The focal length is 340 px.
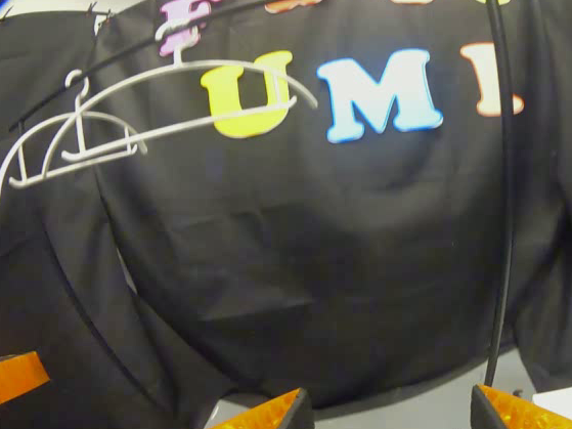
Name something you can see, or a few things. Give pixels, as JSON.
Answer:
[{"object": "black rack posts", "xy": [507, 181]}]

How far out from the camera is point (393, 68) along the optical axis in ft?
2.876

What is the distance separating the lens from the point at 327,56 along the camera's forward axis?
2.998 feet

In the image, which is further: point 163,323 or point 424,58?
point 163,323

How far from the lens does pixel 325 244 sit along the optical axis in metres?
1.009

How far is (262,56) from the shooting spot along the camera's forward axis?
0.964m

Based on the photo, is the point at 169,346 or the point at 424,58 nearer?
the point at 424,58

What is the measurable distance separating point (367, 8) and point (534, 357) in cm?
156.8

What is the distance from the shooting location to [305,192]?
0.995 m

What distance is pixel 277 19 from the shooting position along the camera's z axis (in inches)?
36.91

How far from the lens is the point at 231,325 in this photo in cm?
111.8

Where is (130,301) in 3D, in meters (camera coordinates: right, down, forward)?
(-0.643, 0.351, 1.154)

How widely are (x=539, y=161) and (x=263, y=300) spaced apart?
42.37 inches

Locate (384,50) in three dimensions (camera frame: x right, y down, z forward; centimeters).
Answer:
(25.7, -59.0, 87.6)

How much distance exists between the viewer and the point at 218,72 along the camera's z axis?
1.001 meters

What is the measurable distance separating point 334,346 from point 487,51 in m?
1.302

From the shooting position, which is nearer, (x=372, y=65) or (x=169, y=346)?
(x=372, y=65)

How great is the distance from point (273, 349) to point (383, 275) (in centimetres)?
52.8
